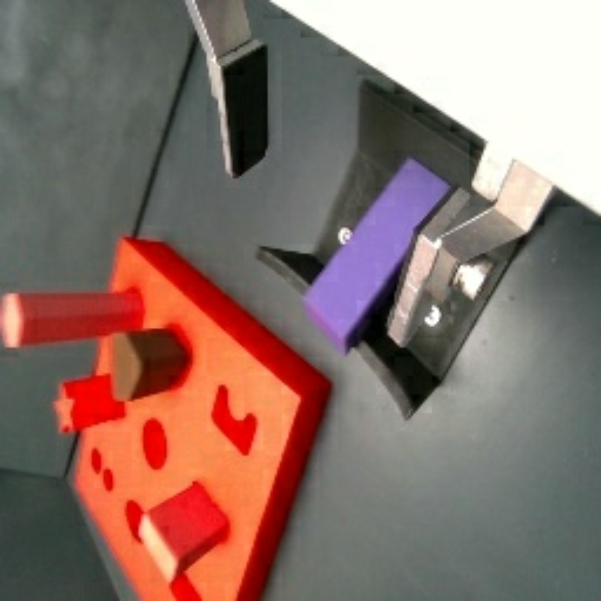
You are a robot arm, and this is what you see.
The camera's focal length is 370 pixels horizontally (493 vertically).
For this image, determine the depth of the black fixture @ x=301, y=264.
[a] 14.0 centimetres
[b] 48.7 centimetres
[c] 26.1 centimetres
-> c
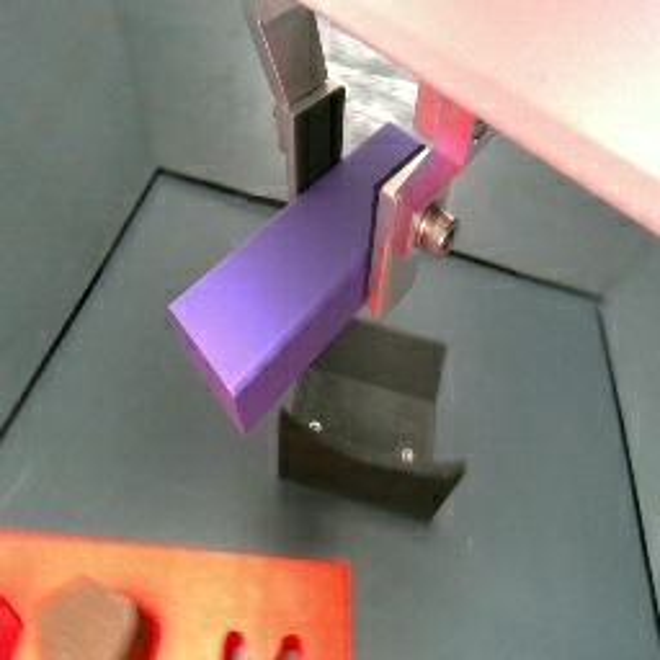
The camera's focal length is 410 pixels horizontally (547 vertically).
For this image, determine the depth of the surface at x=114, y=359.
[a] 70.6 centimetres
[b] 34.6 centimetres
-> b
